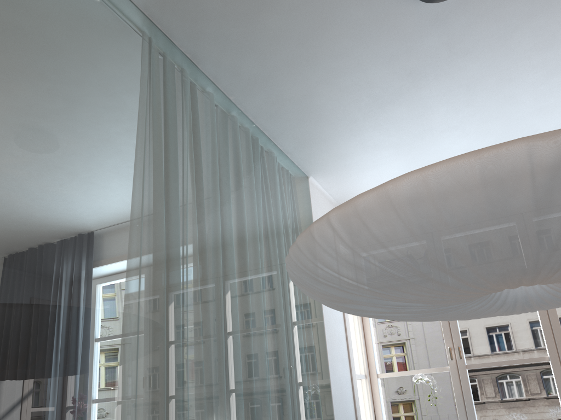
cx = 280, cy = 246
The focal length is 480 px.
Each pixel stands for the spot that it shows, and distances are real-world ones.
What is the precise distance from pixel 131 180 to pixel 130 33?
633mm

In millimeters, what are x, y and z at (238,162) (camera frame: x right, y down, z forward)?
(-223, -443, 2546)

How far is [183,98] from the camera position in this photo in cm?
217

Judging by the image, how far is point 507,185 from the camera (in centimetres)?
96

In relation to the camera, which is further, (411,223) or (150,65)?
(150,65)

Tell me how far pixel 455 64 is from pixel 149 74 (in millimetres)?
1542

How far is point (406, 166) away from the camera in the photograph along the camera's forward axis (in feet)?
11.6

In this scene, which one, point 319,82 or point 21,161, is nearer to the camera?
point 21,161

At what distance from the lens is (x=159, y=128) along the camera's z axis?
1949 millimetres

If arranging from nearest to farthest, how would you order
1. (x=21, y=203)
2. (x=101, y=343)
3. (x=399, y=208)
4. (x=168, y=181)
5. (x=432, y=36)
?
(x=399, y=208) → (x=21, y=203) → (x=101, y=343) → (x=168, y=181) → (x=432, y=36)

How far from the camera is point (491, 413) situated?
5324 centimetres

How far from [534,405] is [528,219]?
5866 centimetres

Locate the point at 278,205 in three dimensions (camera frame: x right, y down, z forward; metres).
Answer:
(-0.01, -0.25, 2.93)

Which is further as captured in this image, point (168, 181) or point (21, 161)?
point (168, 181)

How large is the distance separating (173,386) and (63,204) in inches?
28.6

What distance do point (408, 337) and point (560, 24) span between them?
60.5 meters

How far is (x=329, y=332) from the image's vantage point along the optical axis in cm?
330

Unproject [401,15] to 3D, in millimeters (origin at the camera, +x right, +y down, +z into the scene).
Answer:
(537, -1023, 2144)

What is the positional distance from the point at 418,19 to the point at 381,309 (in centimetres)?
139

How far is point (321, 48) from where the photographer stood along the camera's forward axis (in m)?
2.30

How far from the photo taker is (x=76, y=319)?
1372mm

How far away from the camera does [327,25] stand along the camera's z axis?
2.16 metres

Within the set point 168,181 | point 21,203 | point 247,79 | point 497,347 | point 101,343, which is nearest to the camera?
point 21,203
